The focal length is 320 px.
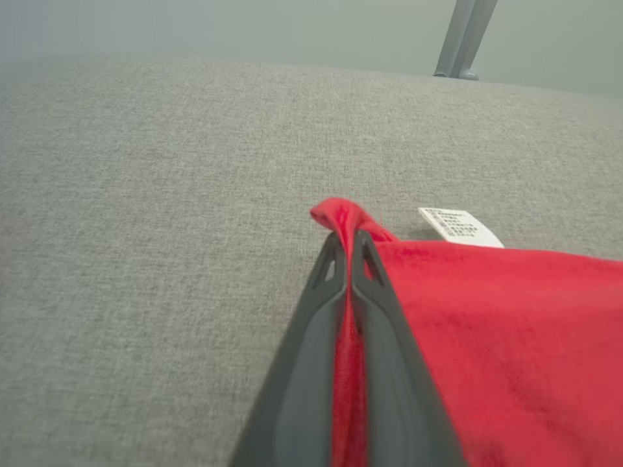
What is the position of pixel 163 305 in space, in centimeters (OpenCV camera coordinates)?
(-5.8, 2.8, 12.9)

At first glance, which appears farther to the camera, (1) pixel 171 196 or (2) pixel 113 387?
(1) pixel 171 196

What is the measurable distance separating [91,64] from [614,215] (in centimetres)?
38.9

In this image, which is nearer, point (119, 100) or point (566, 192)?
point (566, 192)

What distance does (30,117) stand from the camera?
0.687 ft

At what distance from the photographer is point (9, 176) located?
0.570 feet

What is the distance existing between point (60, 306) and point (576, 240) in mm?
236

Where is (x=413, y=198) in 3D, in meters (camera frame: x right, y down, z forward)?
(0.054, -0.019, 0.164)

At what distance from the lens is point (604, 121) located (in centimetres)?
23.1

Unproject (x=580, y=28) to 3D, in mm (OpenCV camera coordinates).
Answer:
(462, -353, 477)

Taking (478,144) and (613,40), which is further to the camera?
(613,40)

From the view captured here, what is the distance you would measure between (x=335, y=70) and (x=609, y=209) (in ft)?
0.745

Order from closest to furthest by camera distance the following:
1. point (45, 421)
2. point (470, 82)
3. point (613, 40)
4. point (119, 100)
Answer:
1. point (45, 421)
2. point (119, 100)
3. point (470, 82)
4. point (613, 40)

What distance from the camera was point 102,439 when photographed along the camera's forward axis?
0.104 meters

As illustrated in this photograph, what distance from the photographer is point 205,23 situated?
51.0 cm

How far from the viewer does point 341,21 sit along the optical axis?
1.621 feet

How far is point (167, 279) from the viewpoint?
136 mm

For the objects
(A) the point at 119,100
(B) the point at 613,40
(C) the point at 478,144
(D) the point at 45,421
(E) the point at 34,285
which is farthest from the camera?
(B) the point at 613,40

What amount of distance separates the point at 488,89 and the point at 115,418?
0.323 meters

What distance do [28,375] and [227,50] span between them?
55.8 cm

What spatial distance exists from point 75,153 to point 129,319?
0.116m

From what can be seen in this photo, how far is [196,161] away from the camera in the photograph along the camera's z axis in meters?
0.180

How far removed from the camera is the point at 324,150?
0.187 metres
